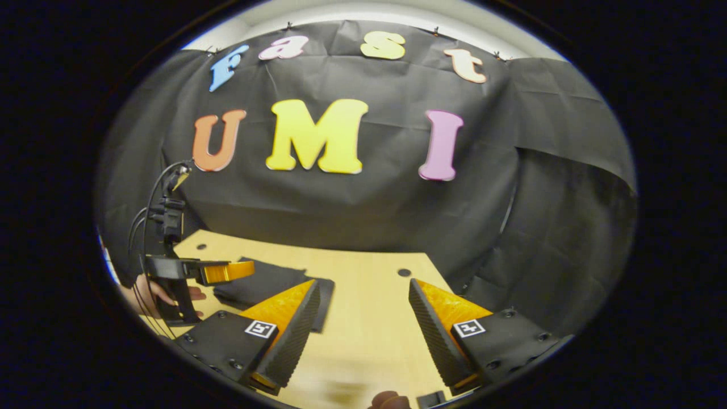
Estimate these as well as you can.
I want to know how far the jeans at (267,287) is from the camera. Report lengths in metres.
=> 0.416
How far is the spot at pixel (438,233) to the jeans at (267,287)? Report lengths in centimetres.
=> 68.6
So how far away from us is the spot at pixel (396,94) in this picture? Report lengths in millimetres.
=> 523
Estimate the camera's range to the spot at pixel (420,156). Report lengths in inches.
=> 23.5
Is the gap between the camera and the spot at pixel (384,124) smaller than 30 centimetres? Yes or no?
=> no
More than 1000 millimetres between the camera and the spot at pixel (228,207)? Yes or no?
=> no
